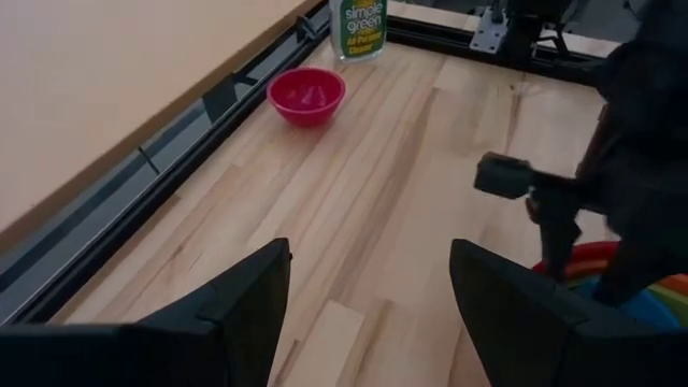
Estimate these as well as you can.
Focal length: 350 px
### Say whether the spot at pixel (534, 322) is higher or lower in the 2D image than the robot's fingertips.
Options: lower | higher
lower

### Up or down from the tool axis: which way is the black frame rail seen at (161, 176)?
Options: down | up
down

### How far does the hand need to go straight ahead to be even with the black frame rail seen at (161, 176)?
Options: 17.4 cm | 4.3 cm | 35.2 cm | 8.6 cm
35.2 cm

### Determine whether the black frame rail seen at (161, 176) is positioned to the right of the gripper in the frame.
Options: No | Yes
No

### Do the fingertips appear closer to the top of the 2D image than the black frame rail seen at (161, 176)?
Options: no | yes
no

